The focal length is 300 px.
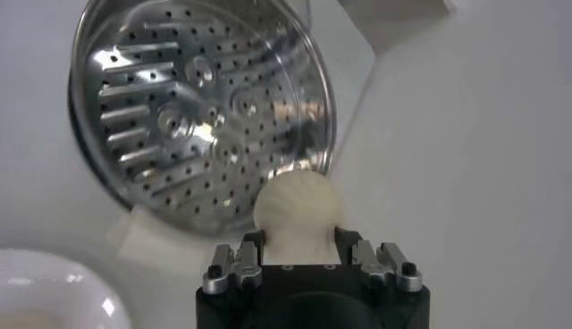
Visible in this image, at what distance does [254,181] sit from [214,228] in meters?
0.08

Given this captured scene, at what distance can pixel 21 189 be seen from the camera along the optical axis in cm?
36.4

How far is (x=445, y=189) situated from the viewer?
19.01 inches

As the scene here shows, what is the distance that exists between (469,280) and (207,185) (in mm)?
364

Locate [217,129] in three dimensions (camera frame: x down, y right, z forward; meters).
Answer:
(-0.052, -0.090, 0.375)

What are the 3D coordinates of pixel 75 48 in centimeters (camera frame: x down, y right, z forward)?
(-9.4, -16.5, 22.6)

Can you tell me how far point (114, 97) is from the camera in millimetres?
304

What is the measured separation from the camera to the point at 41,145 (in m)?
0.38

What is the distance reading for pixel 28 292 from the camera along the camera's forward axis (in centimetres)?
35.0

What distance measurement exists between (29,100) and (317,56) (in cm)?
38.1

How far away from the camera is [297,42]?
0.40 metres

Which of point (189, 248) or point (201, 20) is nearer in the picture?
point (189, 248)

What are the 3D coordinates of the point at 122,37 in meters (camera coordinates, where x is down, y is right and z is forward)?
(-0.143, -0.178, 0.313)

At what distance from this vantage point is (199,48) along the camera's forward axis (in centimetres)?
37.0

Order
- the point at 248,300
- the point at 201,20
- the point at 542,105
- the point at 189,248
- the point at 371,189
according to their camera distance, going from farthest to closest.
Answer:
the point at 371,189, the point at 542,105, the point at 201,20, the point at 189,248, the point at 248,300

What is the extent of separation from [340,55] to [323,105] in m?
0.41

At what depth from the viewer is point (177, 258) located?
0.28 metres

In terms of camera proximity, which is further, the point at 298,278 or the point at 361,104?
the point at 361,104

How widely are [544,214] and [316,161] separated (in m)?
0.30

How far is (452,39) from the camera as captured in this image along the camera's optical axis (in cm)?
68.3

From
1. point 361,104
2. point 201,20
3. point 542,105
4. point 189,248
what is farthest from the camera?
point 361,104

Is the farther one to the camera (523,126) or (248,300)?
(523,126)

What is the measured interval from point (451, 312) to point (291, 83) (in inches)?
15.07
